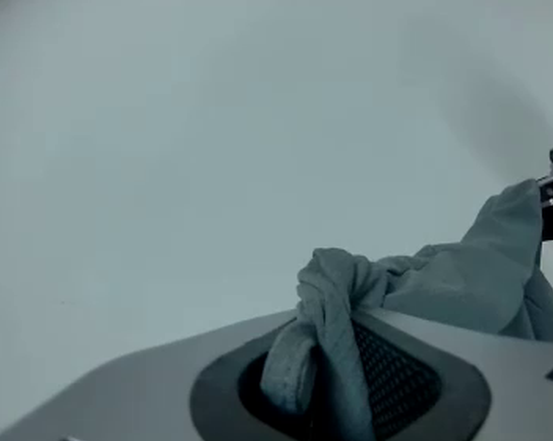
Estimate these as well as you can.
The distance of the surface at 222,300 from the surface at 360,212 is about 321mm.
The picture puts the surface at 453,36 at a depth of 398mm.
The distance between the lens and the surface at 205,112 is 462mm.
The surface at 222,300 lies at roughly 471mm from the camera.
The estimated depth of the surface at 117,60 from the camera is 481mm.
